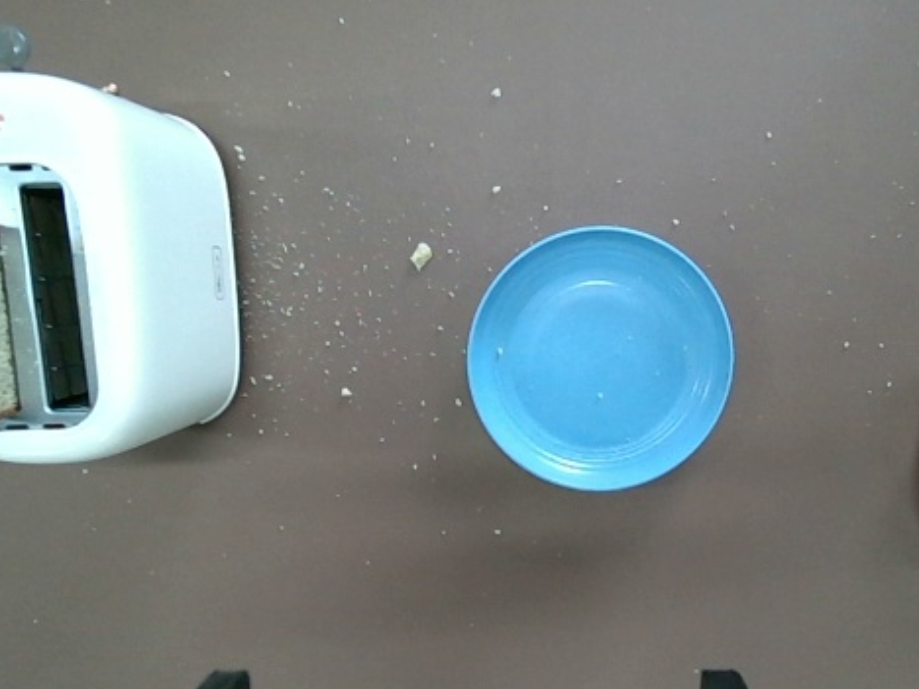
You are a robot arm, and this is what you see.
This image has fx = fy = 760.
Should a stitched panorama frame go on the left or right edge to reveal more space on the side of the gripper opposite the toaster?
Right
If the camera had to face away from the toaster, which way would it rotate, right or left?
Right
